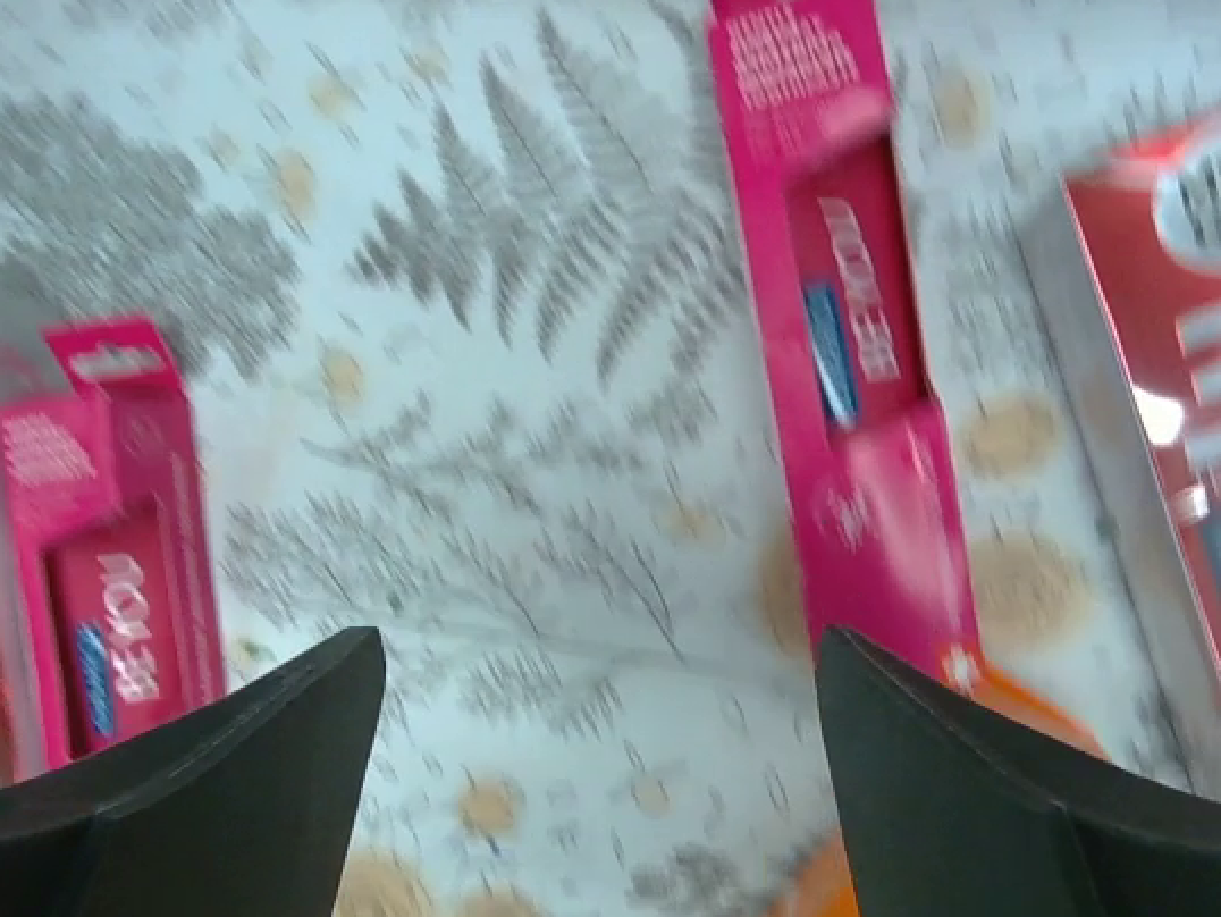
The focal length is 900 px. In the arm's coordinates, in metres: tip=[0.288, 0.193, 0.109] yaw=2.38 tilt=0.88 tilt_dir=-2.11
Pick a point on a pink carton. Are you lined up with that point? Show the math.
Pink carton: pixel (797, 57)
Where the gripper would land if lowered straight down: (690, 599)
Offset right in the image: about 0.030 m
Offset up in the image: about 0.124 m
Image right, in the arm's axes = (cos(yaw), sin(yaw)) = (cos(2.38), sin(2.38)) = (-0.724, 0.690)
Image up, in the arm's axes = (-sin(yaw), cos(yaw)) = (-0.690, -0.724)
Move = offset right * image right + offset up * image up = 0.030 * (-0.724, 0.690) + 0.124 * (-0.690, -0.724) = (-0.107, -0.069) m
Target = tip + move = (0.288, 0.193) + (-0.107, -0.069) = (0.181, 0.124) m
Length of the move = sqrt((-0.107)^2 + (-0.069)^2) = 0.127 m
Lined up (within 0.02 m)? 0.127 >= 0.02, so no
